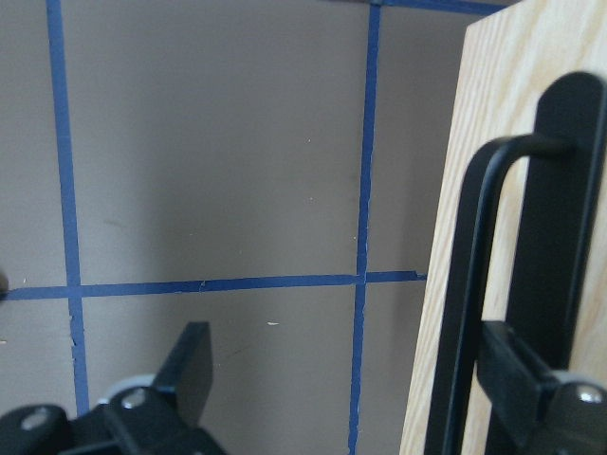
farther item, the surface at [314, 36] vs the surface at [520, 155]: The surface at [314, 36]
depth difference (the surface at [490, 301] farther than the surface at [544, 390]): 83 millimetres
the handle at pixel [465, 285] depth from viewpoint: 137 millimetres
depth at the surface at [238, 41]: 345 millimetres
